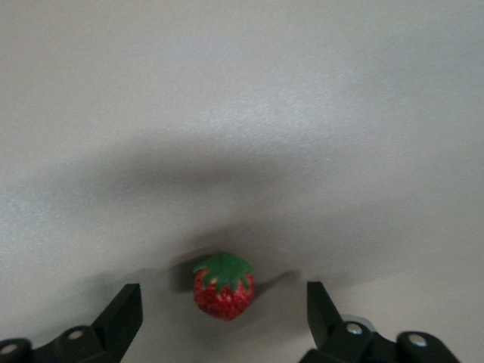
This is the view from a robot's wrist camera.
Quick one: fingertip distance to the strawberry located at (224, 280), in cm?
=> 2.5 centimeters.
